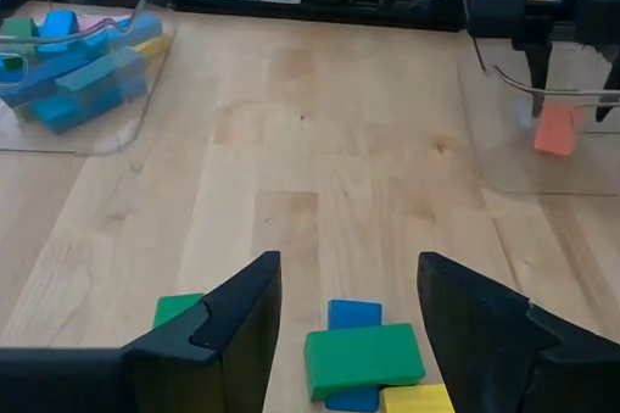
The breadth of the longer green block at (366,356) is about 0.030 metres.
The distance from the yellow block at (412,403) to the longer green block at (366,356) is 0.036 metres.
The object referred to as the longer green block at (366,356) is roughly 0.062 metres long.
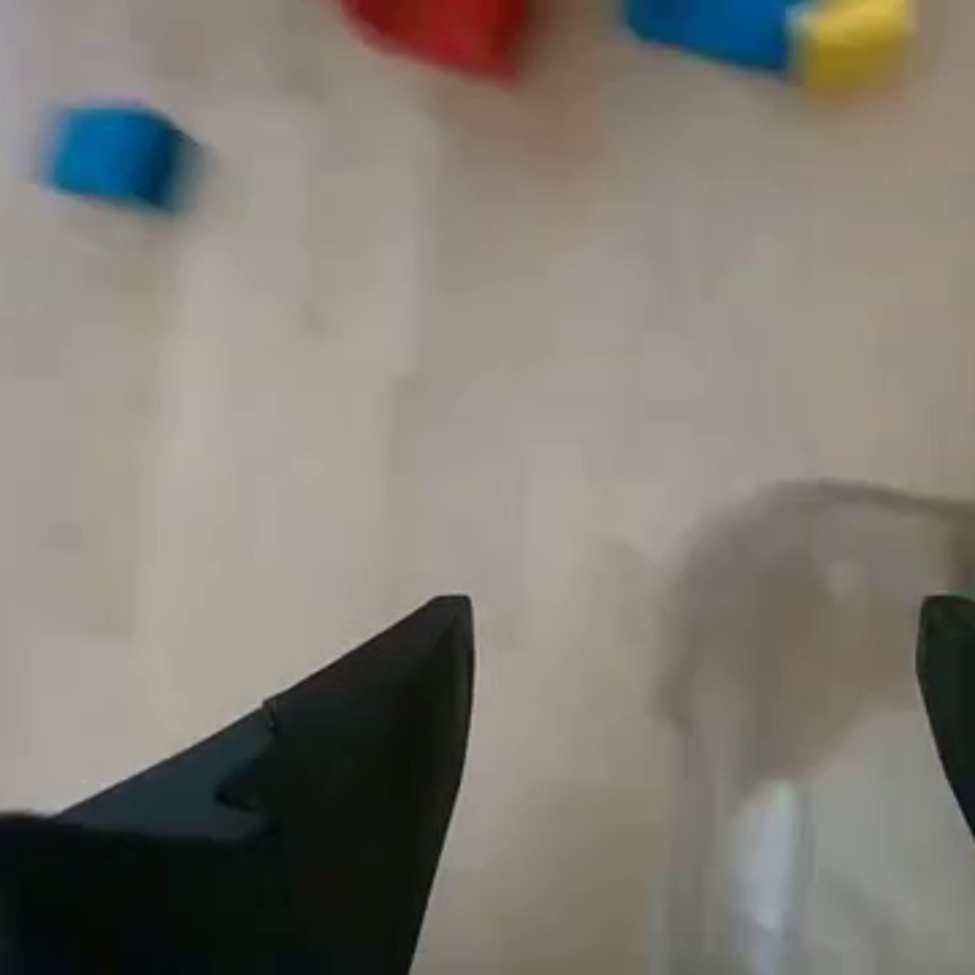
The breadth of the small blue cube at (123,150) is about 0.032 metres.
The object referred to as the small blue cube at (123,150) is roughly 0.049 metres long.
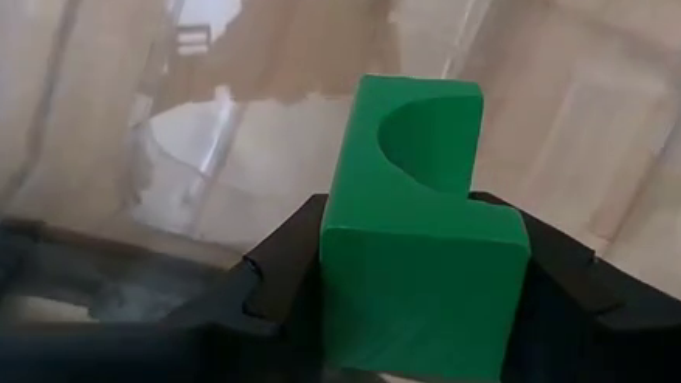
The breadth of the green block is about 0.030 metres.
